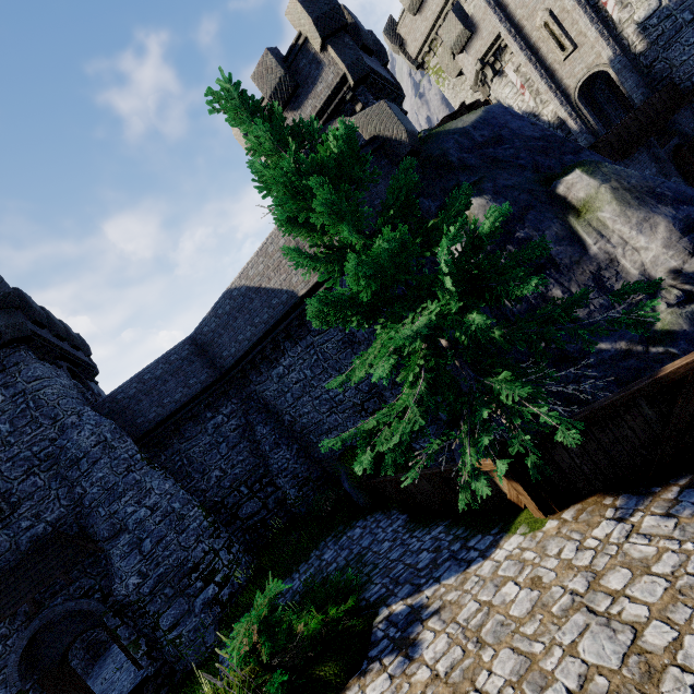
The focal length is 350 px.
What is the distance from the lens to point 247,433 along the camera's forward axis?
18.2m

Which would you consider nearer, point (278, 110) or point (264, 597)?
point (264, 597)

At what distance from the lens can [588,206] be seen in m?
9.61

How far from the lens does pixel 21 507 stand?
1351 centimetres

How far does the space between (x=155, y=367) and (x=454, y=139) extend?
16.5 meters

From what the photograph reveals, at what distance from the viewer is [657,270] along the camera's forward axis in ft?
28.3

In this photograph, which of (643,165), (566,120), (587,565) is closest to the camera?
(587,565)

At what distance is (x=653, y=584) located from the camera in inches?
144

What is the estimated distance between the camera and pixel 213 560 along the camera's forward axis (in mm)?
14563

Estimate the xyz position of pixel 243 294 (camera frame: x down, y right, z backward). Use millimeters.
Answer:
(-2278, -4436, -15041)

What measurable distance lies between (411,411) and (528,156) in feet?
35.6

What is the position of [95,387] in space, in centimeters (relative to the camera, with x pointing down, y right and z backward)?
(257, -1576, -2190)

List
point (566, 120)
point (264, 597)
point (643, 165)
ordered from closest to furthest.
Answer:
1. point (264, 597)
2. point (643, 165)
3. point (566, 120)

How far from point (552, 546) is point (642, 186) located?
949 cm

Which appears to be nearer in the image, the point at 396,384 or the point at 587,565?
the point at 587,565

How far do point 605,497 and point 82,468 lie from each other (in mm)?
17317

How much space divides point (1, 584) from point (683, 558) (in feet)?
63.6

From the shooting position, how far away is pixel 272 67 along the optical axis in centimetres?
1446

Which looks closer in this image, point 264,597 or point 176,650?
point 264,597

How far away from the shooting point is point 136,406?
17.1m

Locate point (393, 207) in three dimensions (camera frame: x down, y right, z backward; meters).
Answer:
(-2.83, 0.95, -7.10)

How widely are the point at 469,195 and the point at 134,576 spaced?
17148mm

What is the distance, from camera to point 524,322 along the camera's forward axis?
20.9 ft
